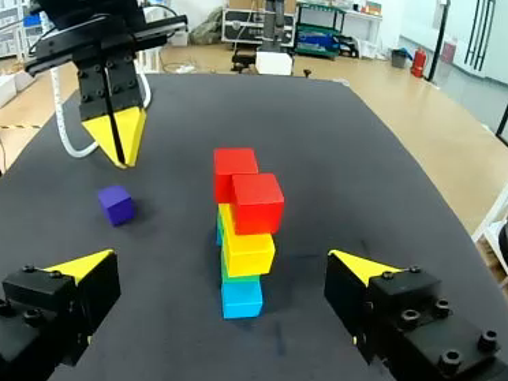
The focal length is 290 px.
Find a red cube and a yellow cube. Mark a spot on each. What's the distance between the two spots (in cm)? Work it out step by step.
Red cube: pixel (258, 201), depth: about 17.9 cm
Yellow cube: pixel (249, 253), depth: about 18.2 cm
Gap in the image plane: about 3.6 cm
Depth gap = 18.2 - 17.9 = 0.3 cm
Total distance = sqrt(gap in the image plane^2 + depth gap^2) = sqrt(3.6^2 + 0.3^2) = 3.6 cm
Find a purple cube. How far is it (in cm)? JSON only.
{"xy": [116, 201], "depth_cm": 28.9}
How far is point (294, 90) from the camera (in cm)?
64.3
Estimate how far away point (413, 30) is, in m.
3.742
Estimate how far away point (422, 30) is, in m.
3.525
